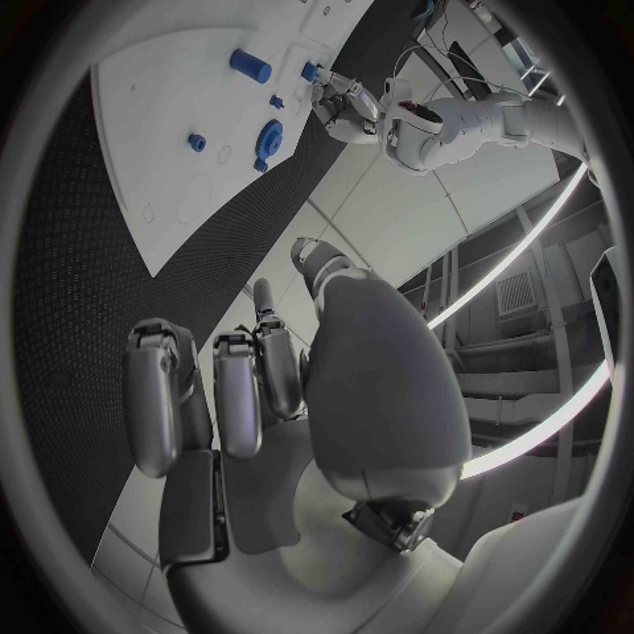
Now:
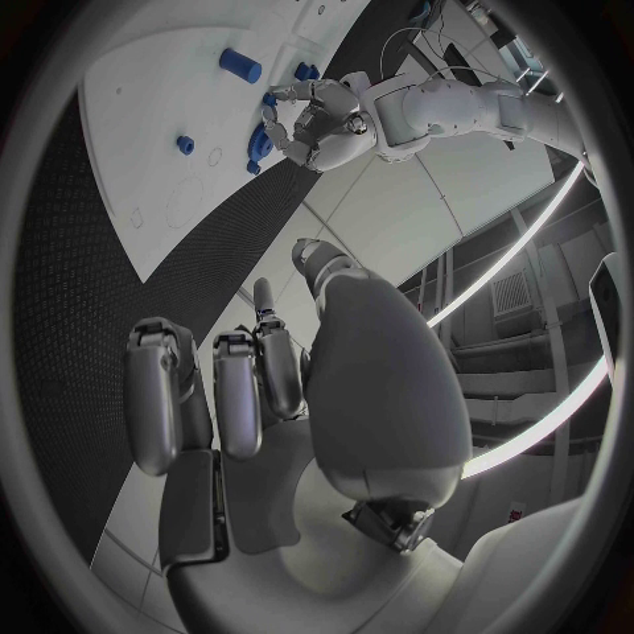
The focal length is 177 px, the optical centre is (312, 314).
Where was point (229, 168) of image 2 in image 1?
[237, 166]
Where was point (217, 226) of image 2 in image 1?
[224, 223]
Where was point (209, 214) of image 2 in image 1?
[217, 211]
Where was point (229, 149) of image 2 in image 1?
[237, 148]
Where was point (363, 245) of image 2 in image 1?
[368, 242]
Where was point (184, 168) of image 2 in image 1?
[195, 165]
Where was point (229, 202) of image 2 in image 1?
[236, 199]
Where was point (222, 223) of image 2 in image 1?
[230, 220]
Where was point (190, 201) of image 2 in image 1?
[200, 198]
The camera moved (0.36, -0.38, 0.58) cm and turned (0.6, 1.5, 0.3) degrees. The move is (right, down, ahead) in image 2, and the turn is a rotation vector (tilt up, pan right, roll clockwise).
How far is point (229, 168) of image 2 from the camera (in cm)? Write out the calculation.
Match in image 1: (237, 166)
Lens distortion: too large to triangulate
Estimated depth ≈ 22.7 cm
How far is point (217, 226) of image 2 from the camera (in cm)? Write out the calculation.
Match in image 1: (224, 223)
Lens distortion: too large to triangulate
Estimated depth ≈ 31.9 cm
